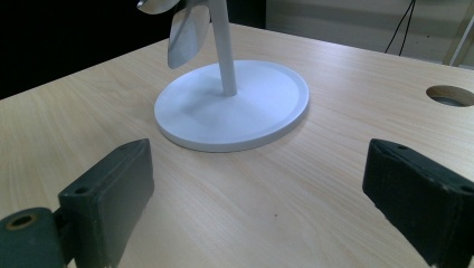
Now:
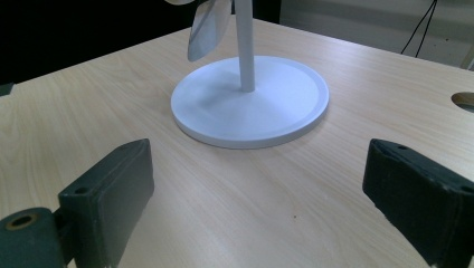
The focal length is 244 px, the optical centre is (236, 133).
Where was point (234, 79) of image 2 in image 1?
[216, 84]
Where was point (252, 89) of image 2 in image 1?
[234, 93]
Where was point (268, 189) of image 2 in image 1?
[250, 189]
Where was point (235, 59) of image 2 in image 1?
[216, 64]
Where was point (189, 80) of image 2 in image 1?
[173, 88]
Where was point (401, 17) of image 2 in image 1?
[383, 17]
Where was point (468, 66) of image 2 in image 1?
[451, 61]
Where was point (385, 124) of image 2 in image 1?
[363, 120]
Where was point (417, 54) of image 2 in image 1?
[401, 52]
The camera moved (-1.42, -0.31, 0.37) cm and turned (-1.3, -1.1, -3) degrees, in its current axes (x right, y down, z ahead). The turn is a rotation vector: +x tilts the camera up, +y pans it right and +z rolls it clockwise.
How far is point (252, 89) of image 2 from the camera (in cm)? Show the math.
Match in image 1: (234, 93)
Lens distortion: small
Corrected for the turn = (234, 93) rotated by (1.3, 1.1, 3) degrees = (241, 87)
Disparity in x = 241 - 252 = -11 px
Pixels from centre = 241 - 236 = 5 px
Depth = (focal length * move right - pixels from centre * move ahead) / disparity = (244 * (-1.42) - 5 * 0.37) / (-11) = (-346.48 - 1.85) / (-11) = -348.33 / (-11) = 31.7 cm
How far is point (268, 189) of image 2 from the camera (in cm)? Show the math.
Match in image 1: (250, 189)
Lens distortion: small
Corrected for the turn = (250, 189) rotated by (1.3, 1.1, 3) degrees = (252, 184)
Disparity in x = 252 - 268 = -16 px
Pixels from centre = 252 - 236 = 16 px
Depth = (focal length * move right - pixels from centre * move ahead) / disparity = (244 * (-1.42) - 16 * 0.37) / (-16) = (-346.48 - 5.92) / (-16) = -352.4 / (-16) = 22.0 cm
